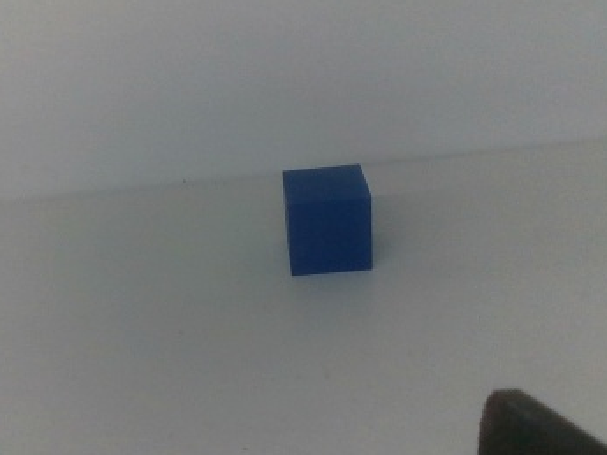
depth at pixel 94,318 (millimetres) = 488
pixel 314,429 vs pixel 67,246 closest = pixel 314,429
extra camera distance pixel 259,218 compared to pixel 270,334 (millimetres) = 131
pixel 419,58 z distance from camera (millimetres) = 624
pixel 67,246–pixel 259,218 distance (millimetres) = 144
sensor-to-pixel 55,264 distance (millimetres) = 553
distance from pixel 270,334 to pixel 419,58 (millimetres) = 272
